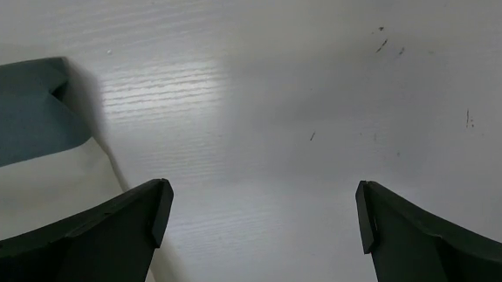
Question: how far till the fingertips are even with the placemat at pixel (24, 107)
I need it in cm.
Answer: 7.3

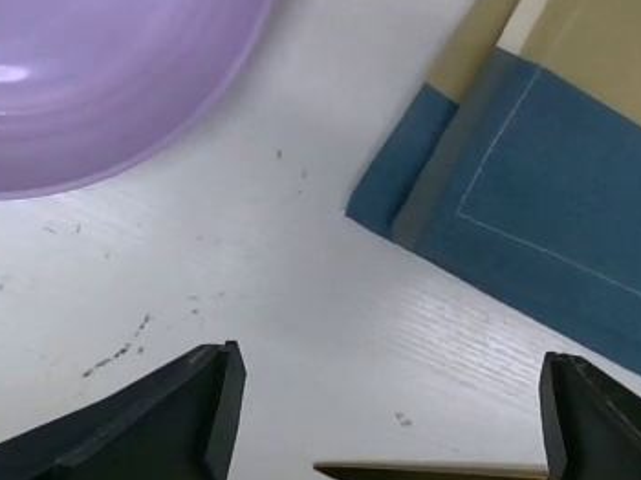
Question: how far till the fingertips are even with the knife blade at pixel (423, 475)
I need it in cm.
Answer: 6.4

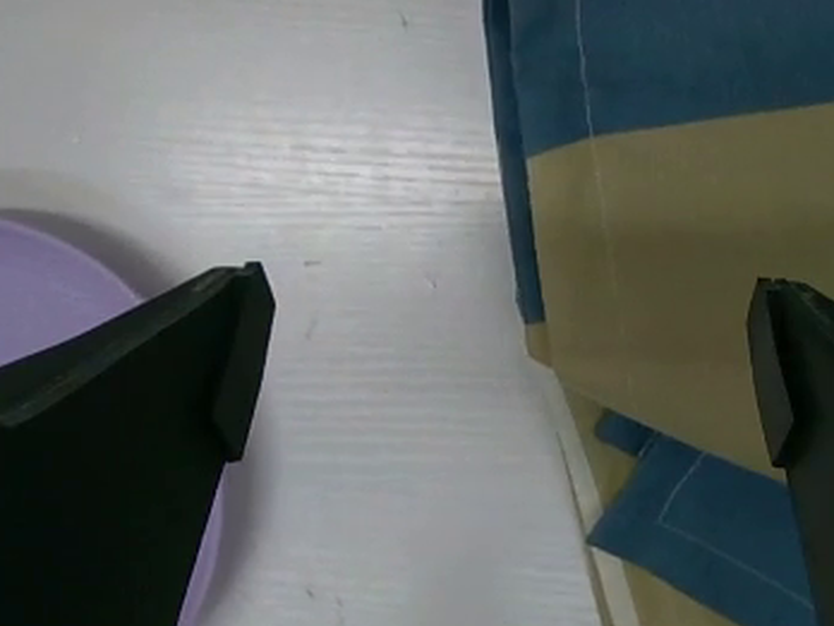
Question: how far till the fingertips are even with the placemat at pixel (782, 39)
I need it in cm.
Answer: 13.6

